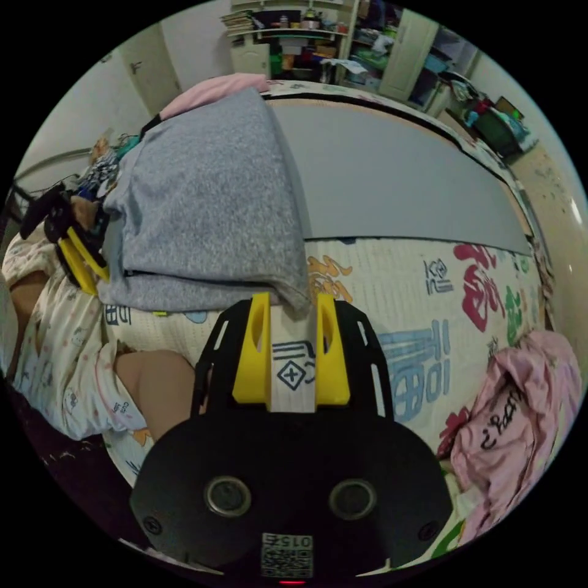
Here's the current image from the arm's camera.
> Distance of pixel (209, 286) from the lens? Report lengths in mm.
292 millimetres
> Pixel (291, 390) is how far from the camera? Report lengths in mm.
282 millimetres
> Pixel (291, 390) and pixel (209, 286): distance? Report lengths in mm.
236 millimetres
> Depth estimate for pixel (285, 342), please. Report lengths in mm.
293 millimetres
